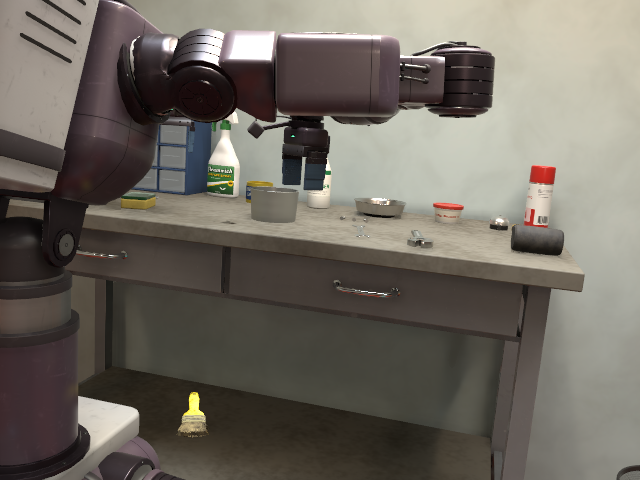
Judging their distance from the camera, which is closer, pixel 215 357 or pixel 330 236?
pixel 330 236

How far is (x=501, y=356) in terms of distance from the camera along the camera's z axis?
185.0 centimetres

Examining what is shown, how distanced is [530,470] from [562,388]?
11.30 inches

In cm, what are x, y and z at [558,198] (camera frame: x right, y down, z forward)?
(68.4, -11.9, 173.8)

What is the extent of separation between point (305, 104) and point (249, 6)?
1237 millimetres

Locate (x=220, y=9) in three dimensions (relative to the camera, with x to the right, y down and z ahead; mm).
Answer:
(-315, -730, 1919)

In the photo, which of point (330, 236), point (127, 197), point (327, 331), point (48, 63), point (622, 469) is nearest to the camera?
point (48, 63)

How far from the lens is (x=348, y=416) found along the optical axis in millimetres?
1917

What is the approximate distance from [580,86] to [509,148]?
0.248m

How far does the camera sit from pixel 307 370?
202.9 centimetres

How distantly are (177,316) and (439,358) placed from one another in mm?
911

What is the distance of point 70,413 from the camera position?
0.930 metres

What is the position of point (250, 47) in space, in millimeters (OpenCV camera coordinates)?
(-96, -265, 835)

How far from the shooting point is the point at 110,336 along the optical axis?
7.026 ft

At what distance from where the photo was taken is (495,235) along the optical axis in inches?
59.87

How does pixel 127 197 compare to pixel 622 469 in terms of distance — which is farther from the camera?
pixel 622 469

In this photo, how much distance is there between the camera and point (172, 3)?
1959 millimetres

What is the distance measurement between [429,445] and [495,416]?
0.701 feet

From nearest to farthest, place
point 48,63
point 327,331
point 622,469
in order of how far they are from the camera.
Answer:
point 48,63 → point 622,469 → point 327,331

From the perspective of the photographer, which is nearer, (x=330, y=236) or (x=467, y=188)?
(x=330, y=236)

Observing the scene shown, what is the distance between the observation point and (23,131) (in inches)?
27.61

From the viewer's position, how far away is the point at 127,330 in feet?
7.199

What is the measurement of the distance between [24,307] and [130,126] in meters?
0.294
